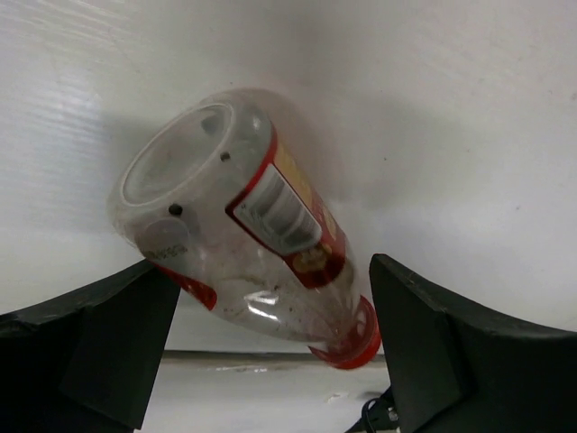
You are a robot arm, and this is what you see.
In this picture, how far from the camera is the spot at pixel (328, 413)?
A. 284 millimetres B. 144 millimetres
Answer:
A
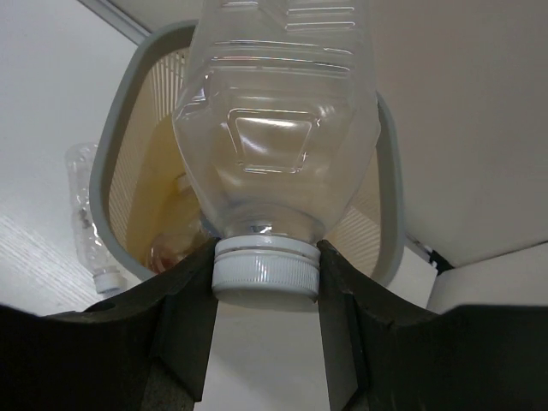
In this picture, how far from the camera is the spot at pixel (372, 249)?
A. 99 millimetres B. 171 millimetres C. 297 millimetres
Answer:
C
